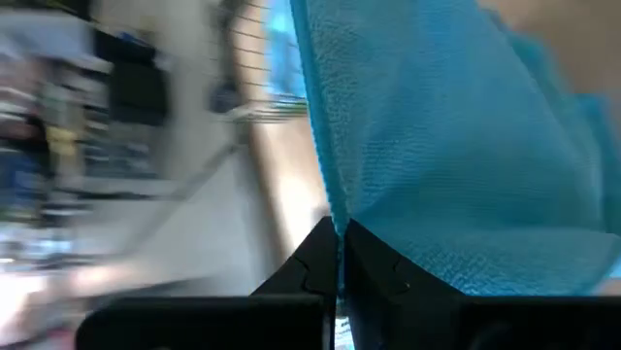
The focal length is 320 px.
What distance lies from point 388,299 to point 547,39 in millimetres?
314

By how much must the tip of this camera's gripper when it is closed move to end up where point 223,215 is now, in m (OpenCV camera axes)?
(-0.707, 0.275, 2.345)

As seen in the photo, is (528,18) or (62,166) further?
(62,166)

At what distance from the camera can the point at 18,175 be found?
2.825 metres

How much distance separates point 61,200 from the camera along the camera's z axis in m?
3.048

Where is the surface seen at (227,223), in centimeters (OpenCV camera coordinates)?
(-65.2, 34.7, 240.2)

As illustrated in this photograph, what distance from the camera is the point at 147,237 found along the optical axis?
332.2cm

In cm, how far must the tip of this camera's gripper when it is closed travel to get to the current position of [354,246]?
2.8

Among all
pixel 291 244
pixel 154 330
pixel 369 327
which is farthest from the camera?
pixel 291 244

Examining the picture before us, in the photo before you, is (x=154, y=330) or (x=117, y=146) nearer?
(x=154, y=330)

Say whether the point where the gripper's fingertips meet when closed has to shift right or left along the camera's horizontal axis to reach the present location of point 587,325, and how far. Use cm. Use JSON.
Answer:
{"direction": "right", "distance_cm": 2.1}

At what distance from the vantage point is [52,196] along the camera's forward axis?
3.003 metres

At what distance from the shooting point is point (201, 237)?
2.727 meters

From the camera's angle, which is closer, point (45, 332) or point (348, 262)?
point (348, 262)

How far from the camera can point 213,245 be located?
2.543m

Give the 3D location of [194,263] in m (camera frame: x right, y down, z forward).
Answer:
(-1.058, 0.771, 2.801)

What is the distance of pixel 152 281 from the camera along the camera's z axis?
322.3 centimetres

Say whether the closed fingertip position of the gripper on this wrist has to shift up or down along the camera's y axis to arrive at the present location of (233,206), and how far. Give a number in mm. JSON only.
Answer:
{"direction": "down", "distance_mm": 197}

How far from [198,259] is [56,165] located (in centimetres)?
165.9

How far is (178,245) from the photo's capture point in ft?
9.919

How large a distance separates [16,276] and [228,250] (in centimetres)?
228.5

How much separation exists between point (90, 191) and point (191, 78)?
61.41 inches

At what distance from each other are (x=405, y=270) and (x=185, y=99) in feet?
10.900

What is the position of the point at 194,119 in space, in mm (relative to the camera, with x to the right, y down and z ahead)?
(-1092, -540, 2894)

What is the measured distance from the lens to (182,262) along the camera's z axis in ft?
9.711

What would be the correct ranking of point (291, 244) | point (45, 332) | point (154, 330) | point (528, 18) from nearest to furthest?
1. point (154, 330)
2. point (528, 18)
3. point (291, 244)
4. point (45, 332)

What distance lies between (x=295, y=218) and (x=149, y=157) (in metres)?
3.379
